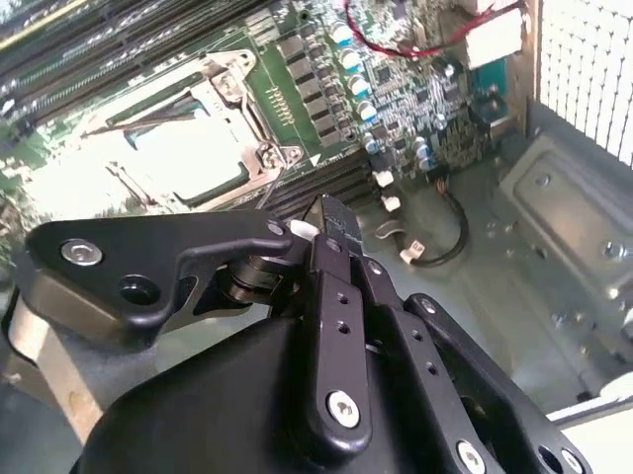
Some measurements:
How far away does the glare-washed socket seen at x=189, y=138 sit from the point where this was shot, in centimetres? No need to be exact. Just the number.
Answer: 19
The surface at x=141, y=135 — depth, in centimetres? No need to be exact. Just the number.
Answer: 19
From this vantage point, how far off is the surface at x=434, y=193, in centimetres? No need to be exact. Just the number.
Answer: 24
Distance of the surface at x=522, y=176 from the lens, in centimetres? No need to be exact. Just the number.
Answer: 18
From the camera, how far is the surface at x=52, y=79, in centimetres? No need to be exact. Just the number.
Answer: 17
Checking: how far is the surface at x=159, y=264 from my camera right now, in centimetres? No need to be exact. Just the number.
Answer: 8
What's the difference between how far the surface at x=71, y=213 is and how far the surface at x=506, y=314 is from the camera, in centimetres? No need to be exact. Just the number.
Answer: 3
